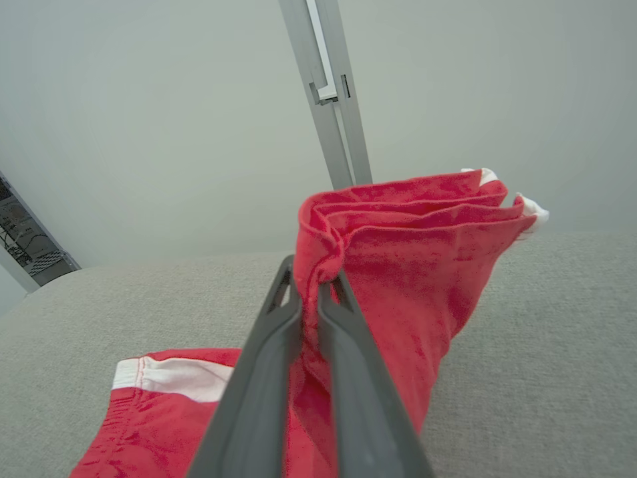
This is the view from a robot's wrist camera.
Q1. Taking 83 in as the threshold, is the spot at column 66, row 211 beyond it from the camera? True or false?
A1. False

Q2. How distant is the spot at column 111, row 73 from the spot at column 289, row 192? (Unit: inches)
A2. It's about 16.5 in.

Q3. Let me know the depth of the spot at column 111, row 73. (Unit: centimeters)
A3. It's roughly 61.0 cm from the lens.

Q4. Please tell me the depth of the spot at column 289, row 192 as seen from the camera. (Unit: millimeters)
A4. About 673 mm from the camera.

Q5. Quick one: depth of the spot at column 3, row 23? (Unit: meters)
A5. About 0.594 m.

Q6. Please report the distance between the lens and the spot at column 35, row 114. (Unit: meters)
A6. About 0.721 m from the camera.

